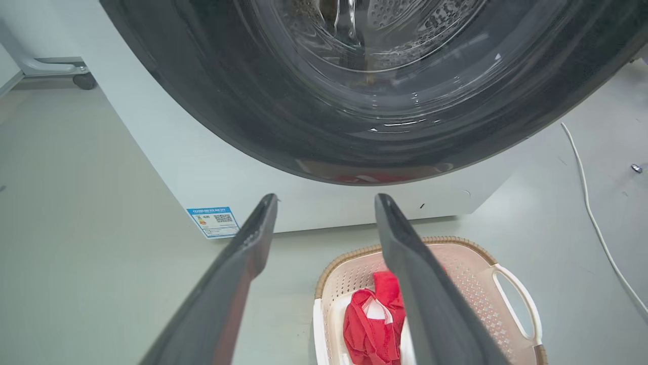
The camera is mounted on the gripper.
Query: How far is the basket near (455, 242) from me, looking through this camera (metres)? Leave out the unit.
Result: 0.399
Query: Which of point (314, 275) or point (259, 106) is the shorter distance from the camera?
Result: point (259, 106)
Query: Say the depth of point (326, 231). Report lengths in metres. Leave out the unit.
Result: 0.556
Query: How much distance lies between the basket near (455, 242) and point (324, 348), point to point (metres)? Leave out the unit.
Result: 0.256
